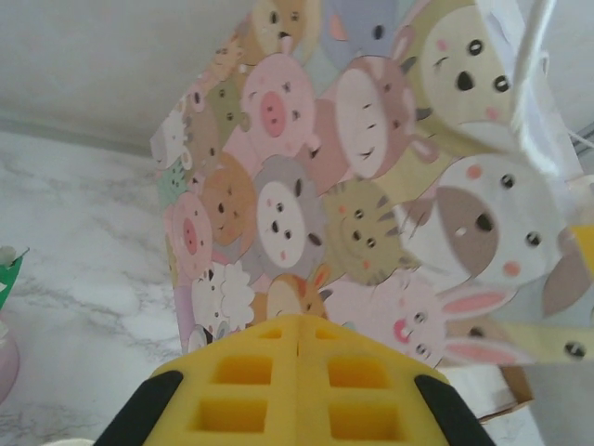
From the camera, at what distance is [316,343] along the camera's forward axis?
0.076m

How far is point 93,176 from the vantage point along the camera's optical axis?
19.10 inches

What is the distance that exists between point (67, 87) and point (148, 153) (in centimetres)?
13.2

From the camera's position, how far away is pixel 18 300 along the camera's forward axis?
377 mm

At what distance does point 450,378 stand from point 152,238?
20.04 inches

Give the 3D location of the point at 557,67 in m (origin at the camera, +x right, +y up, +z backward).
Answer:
(0.388, 0.228, -0.533)

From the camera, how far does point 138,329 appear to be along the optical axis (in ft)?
1.378

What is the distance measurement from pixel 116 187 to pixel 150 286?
0.149 m

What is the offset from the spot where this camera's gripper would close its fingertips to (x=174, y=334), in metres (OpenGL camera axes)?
(-0.147, -0.106, -0.341)

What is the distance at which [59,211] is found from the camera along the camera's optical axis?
0.442m

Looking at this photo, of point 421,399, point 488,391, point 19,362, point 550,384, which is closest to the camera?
point 421,399

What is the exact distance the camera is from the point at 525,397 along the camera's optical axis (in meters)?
0.617

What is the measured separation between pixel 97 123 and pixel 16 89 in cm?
9.5

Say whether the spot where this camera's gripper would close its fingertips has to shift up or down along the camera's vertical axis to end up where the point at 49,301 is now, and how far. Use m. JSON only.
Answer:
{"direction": "down", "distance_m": 0.057}

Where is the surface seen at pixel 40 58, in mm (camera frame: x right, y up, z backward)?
(-293, 187, -413)

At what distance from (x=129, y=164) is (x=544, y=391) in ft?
2.833

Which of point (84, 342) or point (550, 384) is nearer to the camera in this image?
point (84, 342)

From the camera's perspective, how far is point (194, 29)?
407mm

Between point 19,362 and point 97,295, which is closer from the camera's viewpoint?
point 19,362

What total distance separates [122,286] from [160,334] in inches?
2.89

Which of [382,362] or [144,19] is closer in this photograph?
[382,362]

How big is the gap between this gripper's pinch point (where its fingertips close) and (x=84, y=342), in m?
0.384

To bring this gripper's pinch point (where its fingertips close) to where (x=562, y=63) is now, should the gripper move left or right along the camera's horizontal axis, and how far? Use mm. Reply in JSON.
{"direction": "right", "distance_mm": 392}

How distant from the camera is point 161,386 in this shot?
60 mm

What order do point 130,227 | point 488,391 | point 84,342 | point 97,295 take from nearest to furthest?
point 84,342, point 97,295, point 130,227, point 488,391

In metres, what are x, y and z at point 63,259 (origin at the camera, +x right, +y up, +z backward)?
(-0.269, -0.044, -0.418)

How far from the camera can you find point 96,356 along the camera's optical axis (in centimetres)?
38.6
